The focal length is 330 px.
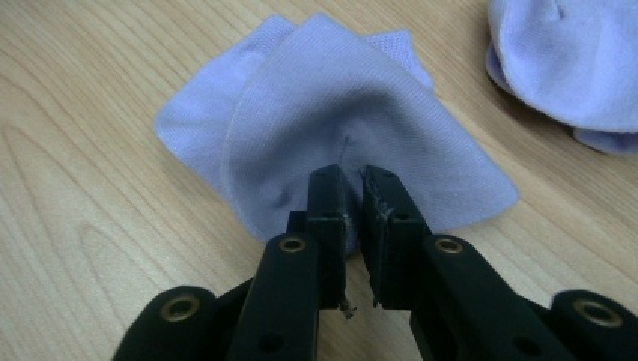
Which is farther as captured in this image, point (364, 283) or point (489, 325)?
point (364, 283)

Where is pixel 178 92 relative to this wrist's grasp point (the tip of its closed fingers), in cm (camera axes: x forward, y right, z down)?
(0.6, -6.0, -3.9)

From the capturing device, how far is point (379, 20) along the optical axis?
14.5 centimetres

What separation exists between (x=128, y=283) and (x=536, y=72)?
157 millimetres

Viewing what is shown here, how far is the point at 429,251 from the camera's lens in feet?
0.22

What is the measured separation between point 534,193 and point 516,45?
5.7cm

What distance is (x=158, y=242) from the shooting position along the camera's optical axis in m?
0.10

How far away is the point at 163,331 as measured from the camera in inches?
2.04

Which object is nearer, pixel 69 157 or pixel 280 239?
pixel 280 239

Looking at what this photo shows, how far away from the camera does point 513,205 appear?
119 mm

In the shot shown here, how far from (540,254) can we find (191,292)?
0.11 meters

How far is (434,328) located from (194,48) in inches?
5.10

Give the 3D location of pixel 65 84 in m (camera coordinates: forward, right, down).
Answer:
(0.122, -0.095, -0.036)

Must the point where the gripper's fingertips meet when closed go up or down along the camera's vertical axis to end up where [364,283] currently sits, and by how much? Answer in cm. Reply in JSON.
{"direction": "down", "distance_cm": 2.5}

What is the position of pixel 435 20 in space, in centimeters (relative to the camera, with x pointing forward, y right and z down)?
(14.7, 5.3, -7.3)

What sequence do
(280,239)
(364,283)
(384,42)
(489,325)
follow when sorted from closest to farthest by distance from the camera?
(489,325), (280,239), (364,283), (384,42)

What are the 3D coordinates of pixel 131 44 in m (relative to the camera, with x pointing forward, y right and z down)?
(0.131, -0.075, -0.055)

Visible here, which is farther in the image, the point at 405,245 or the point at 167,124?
the point at 167,124

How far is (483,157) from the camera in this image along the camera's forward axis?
96 mm

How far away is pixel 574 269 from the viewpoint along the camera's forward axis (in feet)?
0.37

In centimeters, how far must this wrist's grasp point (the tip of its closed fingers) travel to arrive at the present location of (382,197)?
3.4

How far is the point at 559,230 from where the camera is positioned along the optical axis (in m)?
0.12

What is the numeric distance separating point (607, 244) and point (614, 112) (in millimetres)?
47

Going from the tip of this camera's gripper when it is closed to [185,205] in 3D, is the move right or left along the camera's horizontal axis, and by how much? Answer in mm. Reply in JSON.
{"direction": "left", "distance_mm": 53}

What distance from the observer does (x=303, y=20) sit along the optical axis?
0.14 metres

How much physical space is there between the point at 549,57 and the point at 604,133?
0.04m

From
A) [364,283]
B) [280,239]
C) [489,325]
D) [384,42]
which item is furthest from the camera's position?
[384,42]
